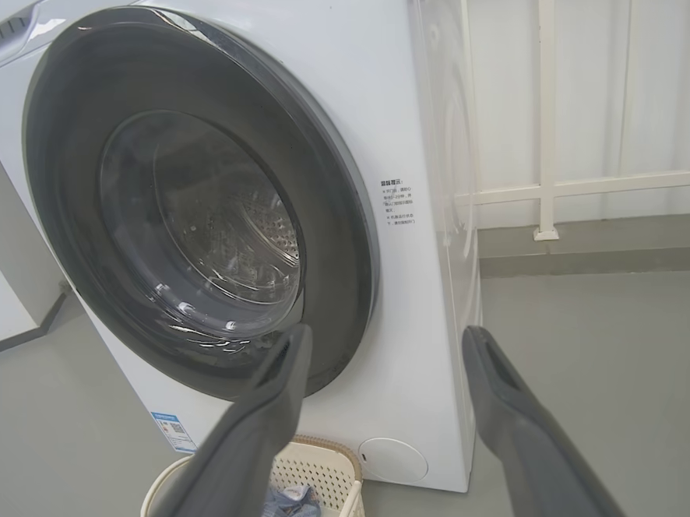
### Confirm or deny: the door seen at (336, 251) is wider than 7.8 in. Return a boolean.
True

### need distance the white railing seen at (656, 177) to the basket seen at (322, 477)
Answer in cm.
120.2

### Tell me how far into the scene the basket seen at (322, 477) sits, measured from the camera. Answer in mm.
609

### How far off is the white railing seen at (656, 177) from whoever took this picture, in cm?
108.8

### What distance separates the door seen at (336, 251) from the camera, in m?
0.393

